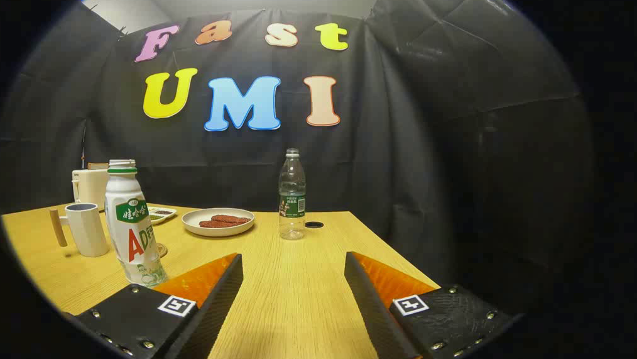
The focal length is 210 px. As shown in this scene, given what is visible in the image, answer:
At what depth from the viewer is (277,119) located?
89.2 centimetres

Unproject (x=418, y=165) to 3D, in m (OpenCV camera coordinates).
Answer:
(0.399, -0.063, 0.756)

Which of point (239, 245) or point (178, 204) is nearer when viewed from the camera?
point (239, 245)

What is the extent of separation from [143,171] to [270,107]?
0.777 metres

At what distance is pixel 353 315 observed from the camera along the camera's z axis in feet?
0.593

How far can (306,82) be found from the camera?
900 mm

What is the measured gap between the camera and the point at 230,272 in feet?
0.365

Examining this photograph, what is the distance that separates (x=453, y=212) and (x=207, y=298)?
0.784 m

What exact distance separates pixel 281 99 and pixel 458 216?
935 millimetres

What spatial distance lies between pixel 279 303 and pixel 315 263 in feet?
0.425

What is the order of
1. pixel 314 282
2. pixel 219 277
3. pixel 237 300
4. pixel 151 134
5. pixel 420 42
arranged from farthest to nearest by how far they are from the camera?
pixel 151 134
pixel 420 42
pixel 314 282
pixel 237 300
pixel 219 277

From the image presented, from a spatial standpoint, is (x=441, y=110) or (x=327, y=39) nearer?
(x=441, y=110)

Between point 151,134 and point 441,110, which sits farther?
point 151,134

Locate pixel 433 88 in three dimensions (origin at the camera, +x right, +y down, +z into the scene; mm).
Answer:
(450, -390, 627)

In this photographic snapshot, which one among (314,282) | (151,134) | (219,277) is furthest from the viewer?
(151,134)

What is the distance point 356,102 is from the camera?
37.30 inches

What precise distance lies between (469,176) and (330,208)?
2.109 ft

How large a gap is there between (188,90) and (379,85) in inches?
37.66

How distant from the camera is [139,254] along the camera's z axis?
0.146 m

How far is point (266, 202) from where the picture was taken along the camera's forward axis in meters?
0.919

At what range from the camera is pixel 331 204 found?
38.56 inches

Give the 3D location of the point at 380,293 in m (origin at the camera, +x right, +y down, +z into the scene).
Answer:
(0.033, 0.067, 0.087)

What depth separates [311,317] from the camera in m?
0.179
